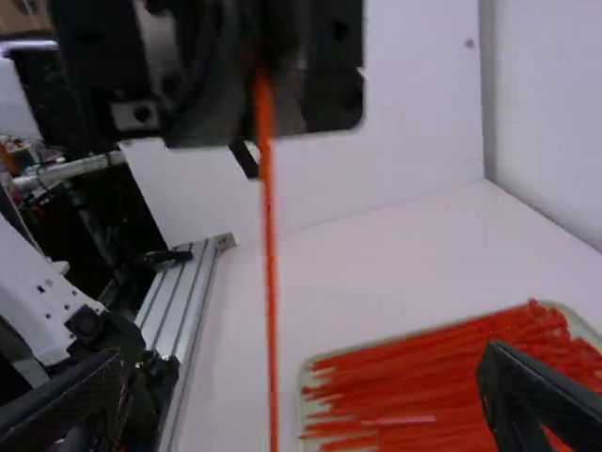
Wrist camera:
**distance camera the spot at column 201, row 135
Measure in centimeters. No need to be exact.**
11 centimeters.

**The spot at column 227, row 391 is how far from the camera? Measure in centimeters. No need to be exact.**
52 centimeters.

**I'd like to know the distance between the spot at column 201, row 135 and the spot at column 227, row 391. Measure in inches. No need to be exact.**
19 inches.

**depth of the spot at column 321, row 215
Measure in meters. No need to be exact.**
0.88 meters.

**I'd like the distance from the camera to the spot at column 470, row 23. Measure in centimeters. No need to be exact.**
73 centimeters.

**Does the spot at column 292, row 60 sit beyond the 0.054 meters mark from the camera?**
Yes.

